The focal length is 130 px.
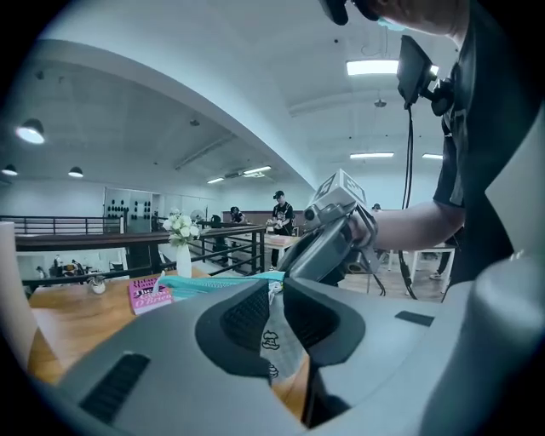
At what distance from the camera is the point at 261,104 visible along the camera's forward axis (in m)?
1.54

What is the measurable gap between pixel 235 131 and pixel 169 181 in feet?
16.13

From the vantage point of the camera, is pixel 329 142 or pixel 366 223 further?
pixel 329 142

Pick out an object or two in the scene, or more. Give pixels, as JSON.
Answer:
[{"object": "printed fabric", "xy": [277, 336]}]

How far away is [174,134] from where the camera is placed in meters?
2.70

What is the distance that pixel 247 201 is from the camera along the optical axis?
18.865 ft

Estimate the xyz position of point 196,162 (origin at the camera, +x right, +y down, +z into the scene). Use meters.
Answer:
(-3.017, -2.144, 4.399)

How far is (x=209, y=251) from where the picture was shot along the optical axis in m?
2.44

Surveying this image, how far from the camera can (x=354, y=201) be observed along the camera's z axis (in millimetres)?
156

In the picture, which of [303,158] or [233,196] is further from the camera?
[233,196]

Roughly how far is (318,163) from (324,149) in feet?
2.77

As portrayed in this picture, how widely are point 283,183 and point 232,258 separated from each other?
3928 mm

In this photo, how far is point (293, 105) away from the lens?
220.7 centimetres

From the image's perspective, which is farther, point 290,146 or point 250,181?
point 250,181

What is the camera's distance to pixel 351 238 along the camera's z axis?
153mm

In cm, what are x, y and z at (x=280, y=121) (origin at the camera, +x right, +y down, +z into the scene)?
(13.3, -175.1, 204.5)

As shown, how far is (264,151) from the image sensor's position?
183.3 cm

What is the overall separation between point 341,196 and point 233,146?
4.35 meters
